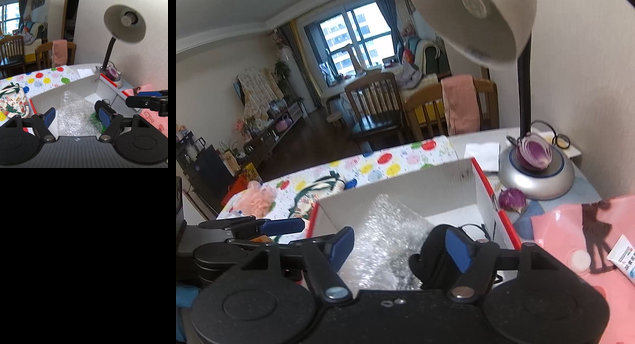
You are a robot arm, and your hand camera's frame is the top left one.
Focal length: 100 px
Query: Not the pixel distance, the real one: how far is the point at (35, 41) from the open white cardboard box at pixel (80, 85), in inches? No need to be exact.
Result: 64 in
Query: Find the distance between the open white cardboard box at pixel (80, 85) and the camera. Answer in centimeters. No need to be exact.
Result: 35 cm
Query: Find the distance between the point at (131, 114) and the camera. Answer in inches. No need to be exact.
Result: 12 in
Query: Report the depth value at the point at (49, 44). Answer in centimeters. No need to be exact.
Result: 87 cm
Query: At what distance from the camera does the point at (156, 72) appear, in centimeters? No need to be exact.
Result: 45 cm
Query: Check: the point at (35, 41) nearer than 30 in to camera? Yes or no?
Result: no
